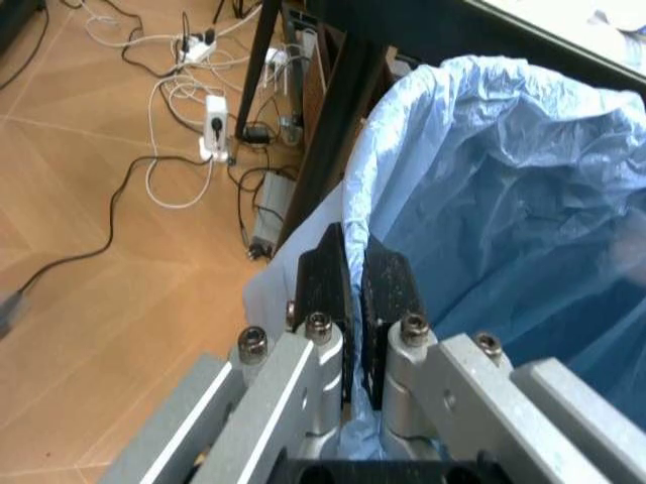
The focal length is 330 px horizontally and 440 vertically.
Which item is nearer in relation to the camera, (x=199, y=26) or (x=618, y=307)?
(x=618, y=307)

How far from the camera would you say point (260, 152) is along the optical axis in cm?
128.5

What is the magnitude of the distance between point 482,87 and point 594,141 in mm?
68

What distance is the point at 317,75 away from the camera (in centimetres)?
113.8

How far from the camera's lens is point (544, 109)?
0.500ft

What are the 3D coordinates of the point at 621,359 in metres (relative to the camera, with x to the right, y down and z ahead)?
(0.173, 0.051, 0.187)

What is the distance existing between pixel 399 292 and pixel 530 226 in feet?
0.50

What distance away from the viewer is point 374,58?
0.989ft

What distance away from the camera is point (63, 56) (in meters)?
1.20

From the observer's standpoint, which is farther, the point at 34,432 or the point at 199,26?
the point at 199,26

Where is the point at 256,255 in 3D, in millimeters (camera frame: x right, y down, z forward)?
(-203, 30, 1017)

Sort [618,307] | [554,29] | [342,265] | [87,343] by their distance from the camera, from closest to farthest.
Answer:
[342,265]
[618,307]
[554,29]
[87,343]

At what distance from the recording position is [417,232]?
7.77 inches

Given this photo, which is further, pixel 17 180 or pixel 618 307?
pixel 17 180

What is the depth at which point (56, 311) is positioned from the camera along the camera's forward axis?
75.1 cm

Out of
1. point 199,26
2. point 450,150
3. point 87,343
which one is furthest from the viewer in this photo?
point 199,26

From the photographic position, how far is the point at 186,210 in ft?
3.35

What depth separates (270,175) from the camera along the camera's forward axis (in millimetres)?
1162

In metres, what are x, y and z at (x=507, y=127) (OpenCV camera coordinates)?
(0.092, -0.043, 0.161)

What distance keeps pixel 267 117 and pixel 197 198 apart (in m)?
0.50

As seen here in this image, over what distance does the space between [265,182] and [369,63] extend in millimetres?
873

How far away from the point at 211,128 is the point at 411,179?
3.508 feet

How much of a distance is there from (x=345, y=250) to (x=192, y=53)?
1.60 metres
